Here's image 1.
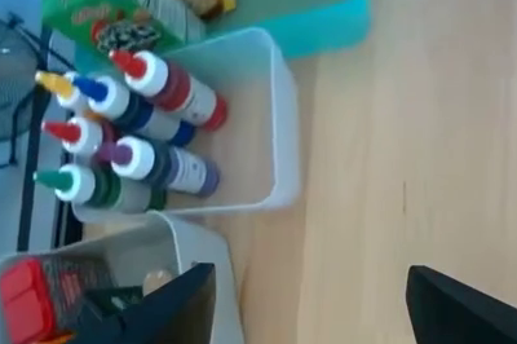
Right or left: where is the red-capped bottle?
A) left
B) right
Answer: A
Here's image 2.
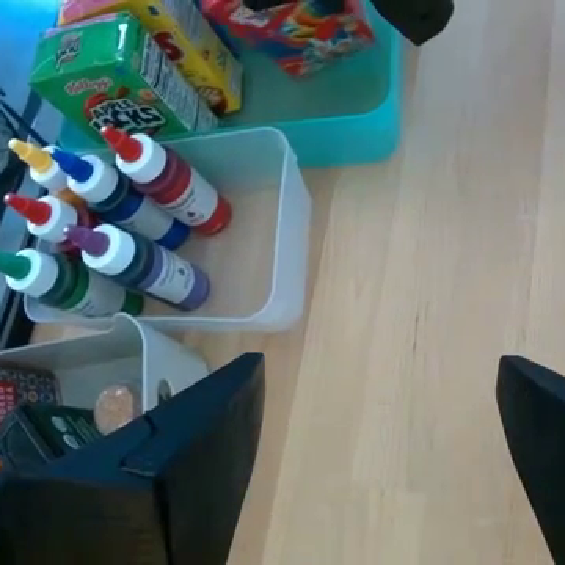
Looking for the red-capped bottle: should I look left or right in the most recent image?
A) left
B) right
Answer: A
